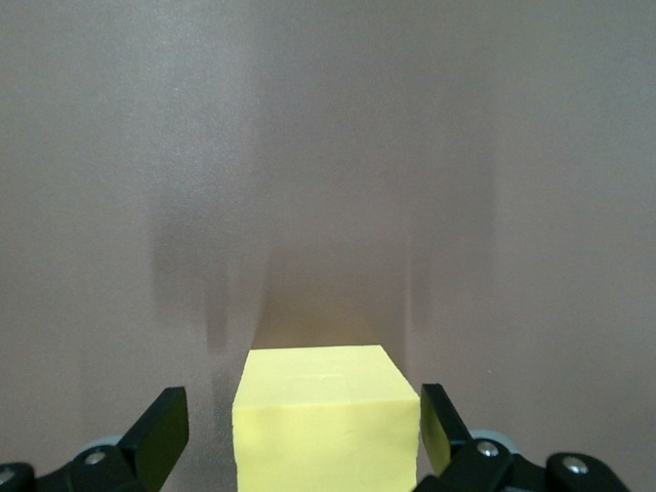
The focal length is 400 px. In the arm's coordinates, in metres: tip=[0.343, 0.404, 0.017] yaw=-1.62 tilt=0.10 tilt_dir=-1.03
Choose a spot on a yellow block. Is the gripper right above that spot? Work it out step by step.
Yellow block: at (326, 415)
Going straight down, the gripper lands at: (304, 391)
Error right in the image ≈ 0.007 m
Error up in the image ≈ 0.006 m, ignoring height (the point only appears below the landing spot because of the viewpoint)
Image right, in the arm's axes = (cos(yaw), sin(yaw)) = (cos(-1.62), sin(-1.62)) = (-0.049, -0.999)
Image up, in the arm's axes = (-sin(yaw), cos(yaw)) = (0.999, -0.049)
Move = error right × image right + error up × image up = 0.007 × (-0.049, -0.999) + 0.006 × (0.999, -0.049) = (0.006, -0.007) m
Target = tip + move = (0.343, 0.404) + (0.006, -0.007) = (0.349, 0.397) m
Distance to move = √(0.006² + (-0.007)²) = 0.009 m
Lined up (within 0.02 m)? 0.009 < 0.02, so yes
